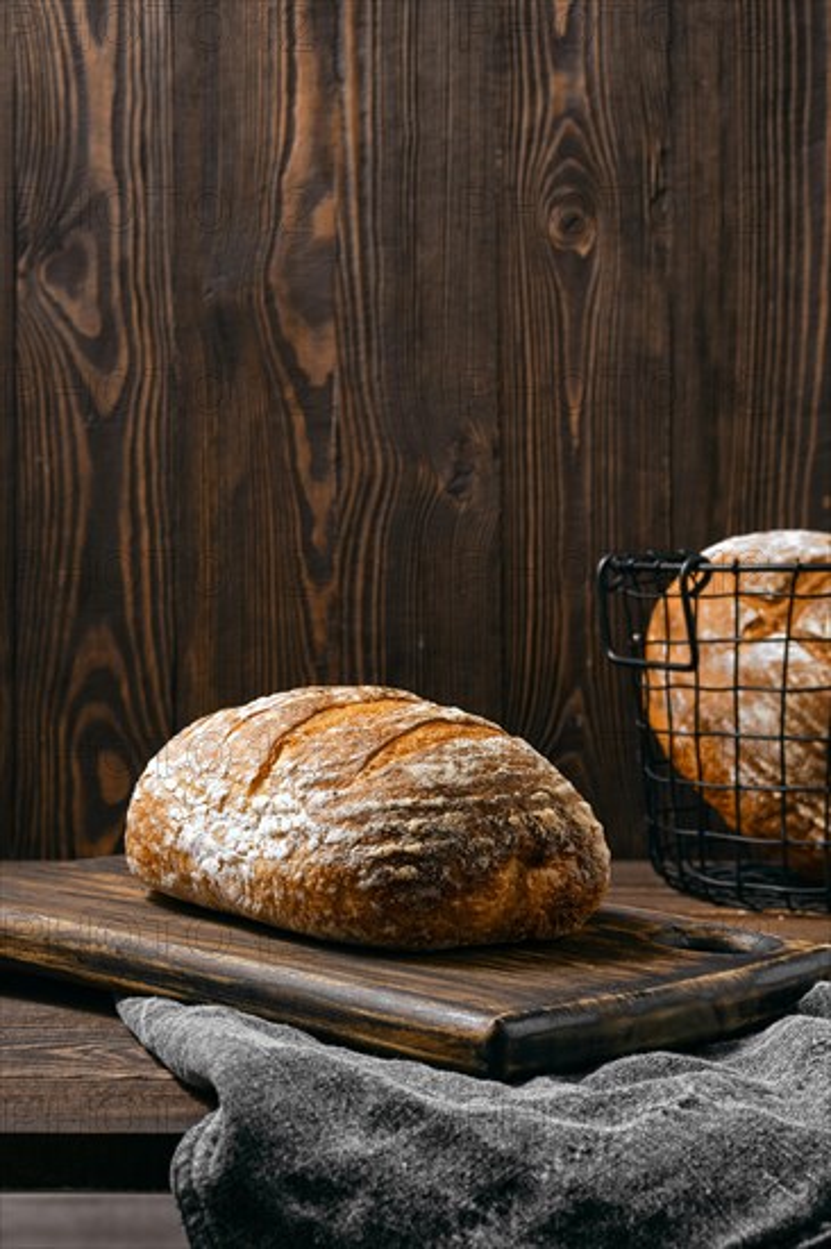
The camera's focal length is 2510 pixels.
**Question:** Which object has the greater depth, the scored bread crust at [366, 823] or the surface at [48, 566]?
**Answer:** the surface at [48, 566]

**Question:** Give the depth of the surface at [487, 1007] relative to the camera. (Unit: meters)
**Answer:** 1.100 meters

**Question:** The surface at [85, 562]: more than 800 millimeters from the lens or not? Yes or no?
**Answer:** yes

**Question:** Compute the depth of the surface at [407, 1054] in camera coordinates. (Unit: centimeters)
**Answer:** 110.3 centimeters

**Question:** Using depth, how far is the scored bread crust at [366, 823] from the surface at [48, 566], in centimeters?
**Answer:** 48.4 centimeters

